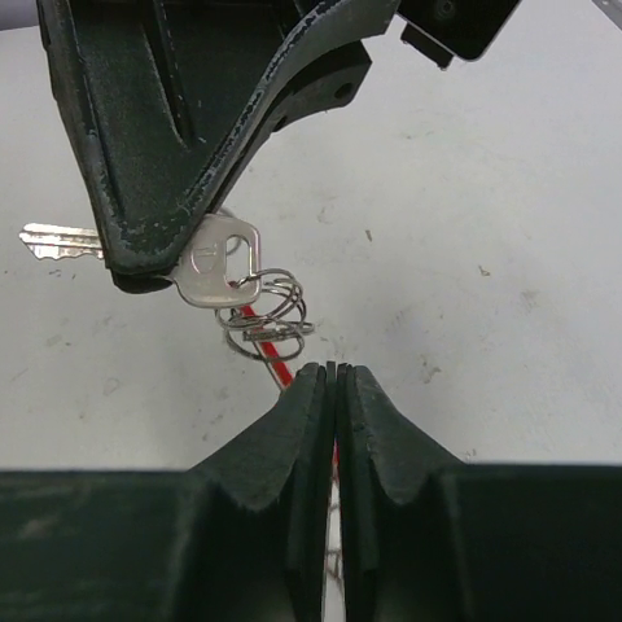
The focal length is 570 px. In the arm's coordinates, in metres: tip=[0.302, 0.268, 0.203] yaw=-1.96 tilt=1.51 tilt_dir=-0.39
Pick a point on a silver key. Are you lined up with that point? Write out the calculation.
Silver key: at (53, 242)
Spot straight below the gripper: (334, 556)
Offset right in the picture ≈ -0.064 m
Offset up in the picture ≈ 0.015 m
Picture right, in the arm's axes = (cos(yaw), sin(yaw)) = (cos(-1.96), sin(-1.96)) = (-0.379, -0.925)
Picture up, in the arm's axes = (-sin(yaw), cos(yaw)) = (0.925, -0.379)
Move = offset right · picture right + offset up · picture up = -0.064 · (-0.379, -0.925) + 0.015 · (0.925, -0.379) = (0.038, 0.054) m
Goal = tip + move = (0.302, 0.268) + (0.038, 0.054) = (0.340, 0.322) m
Length of the move = √(0.038² + 0.054²) = 0.066 m
Lined up (within 0.02 m)? 0.066 ≥ 0.02, so no
